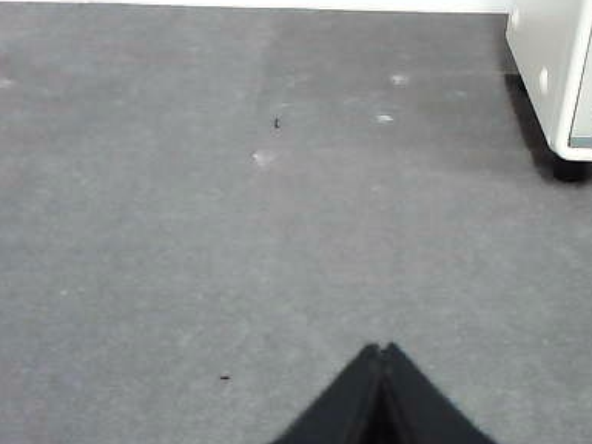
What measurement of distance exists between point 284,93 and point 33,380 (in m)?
0.301

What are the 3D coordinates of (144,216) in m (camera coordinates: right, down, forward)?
(-0.080, -0.003, 0.388)

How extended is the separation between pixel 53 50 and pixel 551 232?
1.427ft

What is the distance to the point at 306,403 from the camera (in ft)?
0.896

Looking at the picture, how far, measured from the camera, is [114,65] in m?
0.575

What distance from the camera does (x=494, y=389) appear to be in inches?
10.76

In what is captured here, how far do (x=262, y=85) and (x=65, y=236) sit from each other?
0.220 metres

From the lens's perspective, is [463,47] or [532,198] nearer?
[532,198]

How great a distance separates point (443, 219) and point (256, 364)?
0.143 meters

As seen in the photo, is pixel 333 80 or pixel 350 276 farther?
pixel 333 80

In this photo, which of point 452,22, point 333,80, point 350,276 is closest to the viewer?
point 350,276

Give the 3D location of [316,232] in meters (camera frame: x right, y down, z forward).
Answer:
(0.011, 0.005, 0.372)

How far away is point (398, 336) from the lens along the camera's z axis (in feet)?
0.992

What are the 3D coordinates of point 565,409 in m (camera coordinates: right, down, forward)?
(0.104, 0.073, 0.263)

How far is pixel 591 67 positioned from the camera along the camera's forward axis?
353 mm

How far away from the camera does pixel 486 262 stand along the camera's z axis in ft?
1.130

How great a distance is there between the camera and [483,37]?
62.5cm

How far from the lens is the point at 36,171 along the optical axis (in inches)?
17.01

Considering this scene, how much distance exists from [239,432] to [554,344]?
0.138 meters

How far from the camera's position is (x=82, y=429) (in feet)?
0.881

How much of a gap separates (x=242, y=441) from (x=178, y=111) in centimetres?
29.4

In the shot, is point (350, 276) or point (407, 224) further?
point (407, 224)

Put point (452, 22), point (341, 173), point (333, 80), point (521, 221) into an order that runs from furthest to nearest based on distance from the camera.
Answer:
1. point (452, 22)
2. point (333, 80)
3. point (341, 173)
4. point (521, 221)
